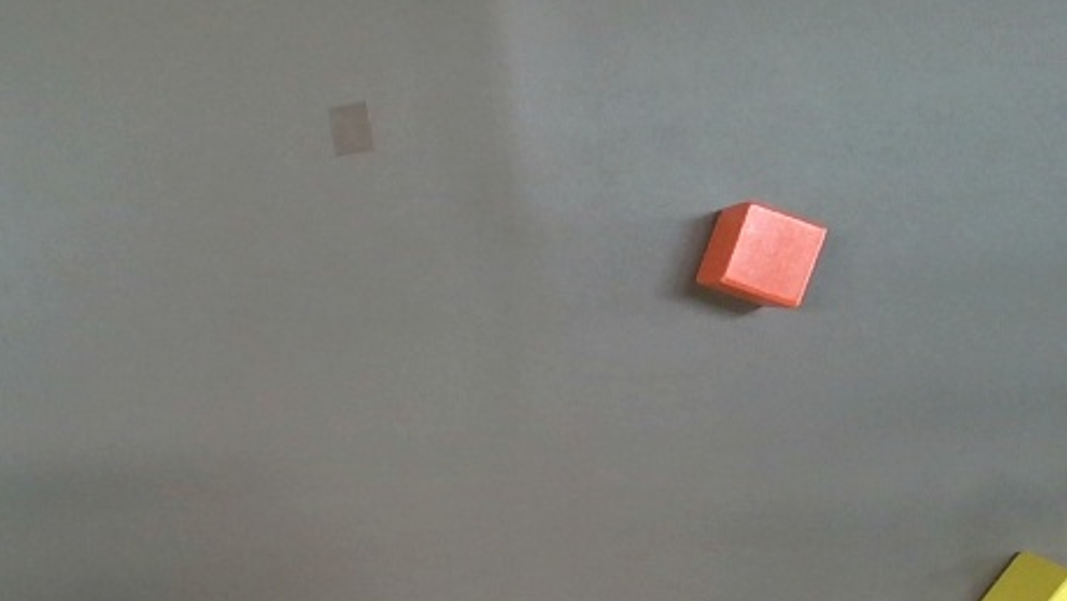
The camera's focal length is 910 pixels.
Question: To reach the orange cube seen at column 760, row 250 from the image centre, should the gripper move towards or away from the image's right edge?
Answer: towards

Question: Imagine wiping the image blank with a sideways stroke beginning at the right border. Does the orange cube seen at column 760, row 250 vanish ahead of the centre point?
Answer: yes

